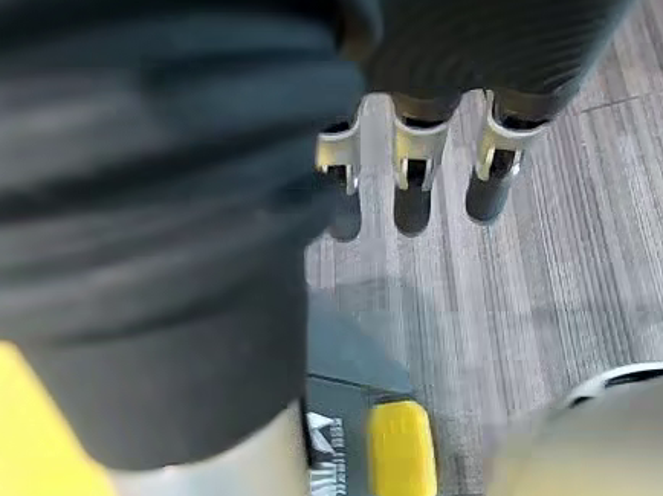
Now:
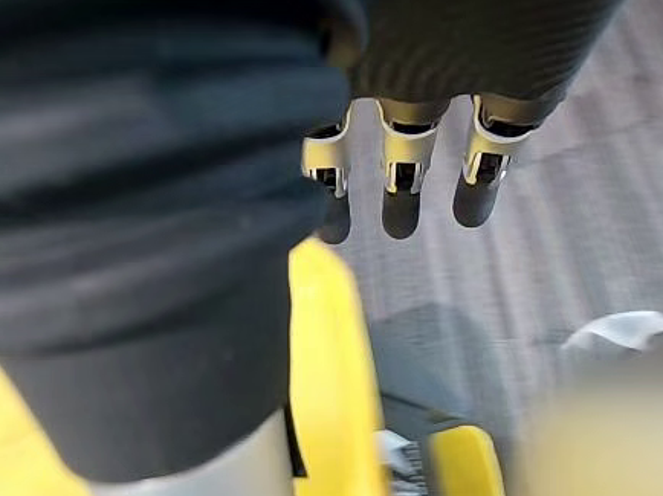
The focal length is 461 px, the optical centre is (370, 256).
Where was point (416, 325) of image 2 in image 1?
[365, 294]
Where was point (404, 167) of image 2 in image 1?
on the gripper
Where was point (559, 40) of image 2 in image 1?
on the gripper
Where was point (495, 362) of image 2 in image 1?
[438, 337]
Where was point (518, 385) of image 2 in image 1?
[457, 360]
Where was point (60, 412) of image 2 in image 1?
on the gripper
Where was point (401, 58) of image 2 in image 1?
on the gripper
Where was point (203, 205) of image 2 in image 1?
on the gripper
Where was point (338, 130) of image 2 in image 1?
on the gripper
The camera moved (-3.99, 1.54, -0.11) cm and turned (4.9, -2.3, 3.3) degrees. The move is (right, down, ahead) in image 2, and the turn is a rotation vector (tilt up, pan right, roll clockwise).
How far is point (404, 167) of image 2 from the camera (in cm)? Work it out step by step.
Match in image 1: it moves with the camera, so can't triangulate
Depth by eye ≈ 14.6 cm
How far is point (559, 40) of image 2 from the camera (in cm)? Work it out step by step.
Match in image 1: it moves with the camera, so can't triangulate
Depth by eye ≈ 7.0 cm
